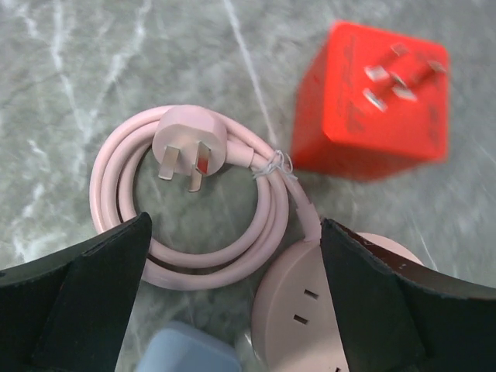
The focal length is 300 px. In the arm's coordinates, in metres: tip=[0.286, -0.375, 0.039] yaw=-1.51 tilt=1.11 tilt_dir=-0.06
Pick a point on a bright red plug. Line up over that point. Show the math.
Bright red plug: pixel (373, 101)
Spot straight below the gripper: (227, 227)
Gap right in the image ≈ 0.054 m
Gap up in the image ≈ 0.052 m
Image right, in the arm's axes = (cos(yaw), sin(yaw)) = (cos(-1.51), sin(-1.51)) = (0.061, -0.998)
Image up, in the arm's axes = (-sin(yaw), cos(yaw)) = (0.998, 0.061)
Move = gap right × image right + gap up × image up = 0.054 × (0.061, -0.998) + 0.052 × (0.998, 0.061) = (0.055, -0.051) m
New position = tip + move = (0.286, -0.375) + (0.055, -0.051) = (0.341, -0.426) m
Distance to move = √(0.055² + (-0.051)²) = 0.075 m
Lined up before moving (within 0.02 m)? 0.075 ≥ 0.02, so no
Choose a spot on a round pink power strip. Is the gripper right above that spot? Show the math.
Round pink power strip: pixel (310, 302)
Spot straight below the gripper: (227, 227)
Gap right in the image ≈ 0.037 m
Gap up in the image ≈ -0.037 m
Image right, in the arm's axes = (cos(yaw), sin(yaw)) = (cos(-1.51), sin(-1.51)) = (0.061, -0.998)
Image up, in the arm's axes = (-sin(yaw), cos(yaw)) = (0.998, 0.061)
Move = gap right × image right + gap up × image up = 0.037 × (0.061, -0.998) + (-0.037) × (0.998, 0.061) = (-0.035, -0.039) m
New position = tip + move = (0.286, -0.375) + (-0.035, -0.039) = (0.251, -0.414) m
Distance to move = √((-0.035)² + (-0.039)²) = 0.052 m
Lined up (within 0.02 m)? 0.052 ≥ 0.02, so no
